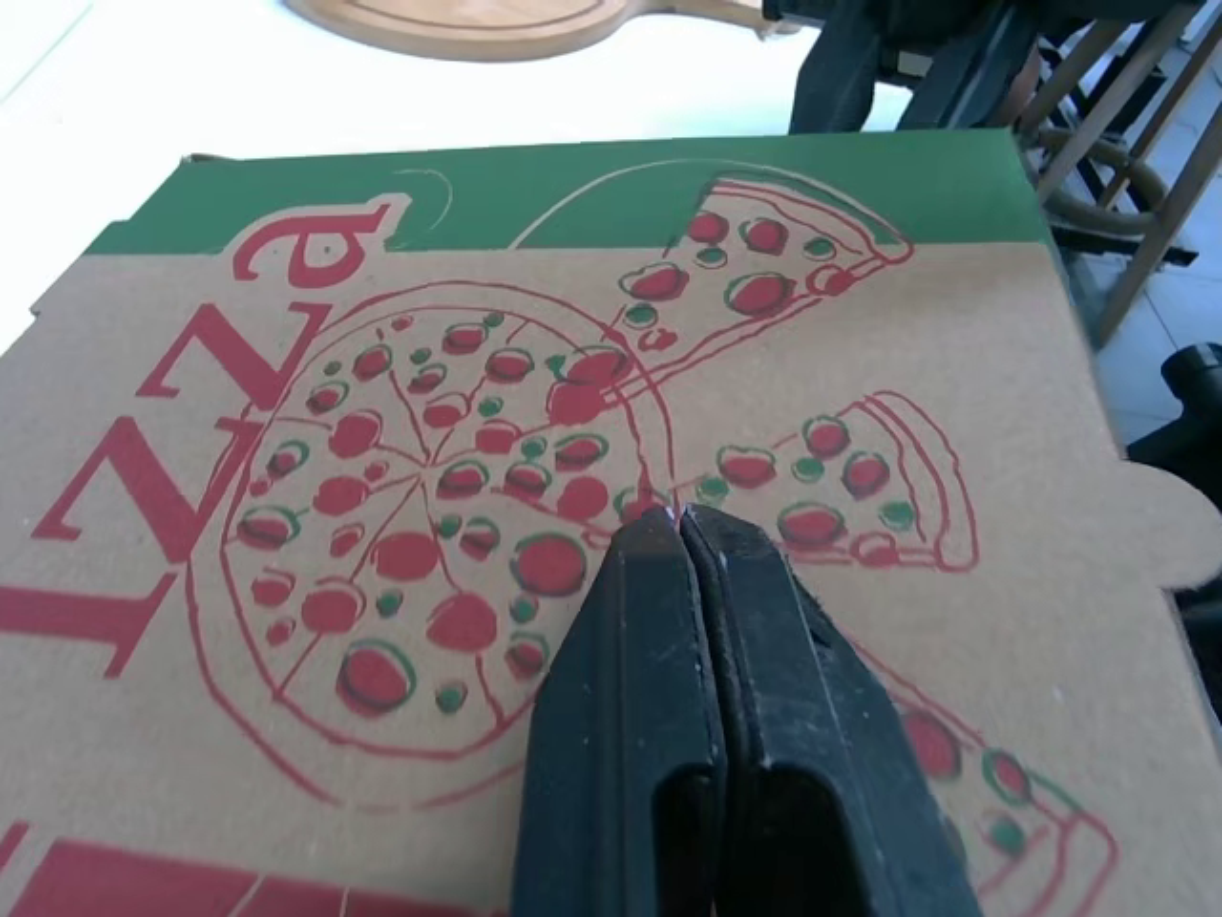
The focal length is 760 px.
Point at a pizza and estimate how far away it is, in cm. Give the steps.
Pixel: (863, 488)
Edges: (710, 471), (963, 483)
Size in the image = sqrt((963 - 710)^2 + (483 - 471)^2) = 253 px
Actual size: about 3.6 cm
Distance = focal length * actual size / size in the image = 760 * 3.6 / 253 = 10.8 cm
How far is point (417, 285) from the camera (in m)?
0.15
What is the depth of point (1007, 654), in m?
0.09
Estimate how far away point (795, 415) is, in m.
0.12
